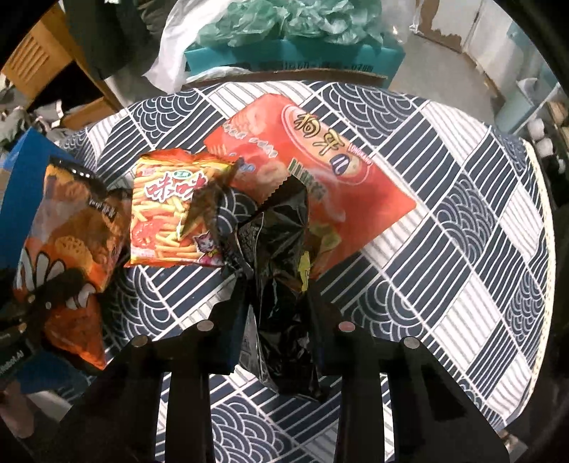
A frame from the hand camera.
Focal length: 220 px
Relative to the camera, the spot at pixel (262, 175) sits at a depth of 15cm.
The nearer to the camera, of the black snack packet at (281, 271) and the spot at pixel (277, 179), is the black snack packet at (281, 271).
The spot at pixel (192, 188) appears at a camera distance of 13cm.
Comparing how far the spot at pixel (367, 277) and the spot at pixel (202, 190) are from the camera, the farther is the spot at pixel (367, 277).
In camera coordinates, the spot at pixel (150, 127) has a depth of 18cm.
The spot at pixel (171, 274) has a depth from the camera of 16cm.
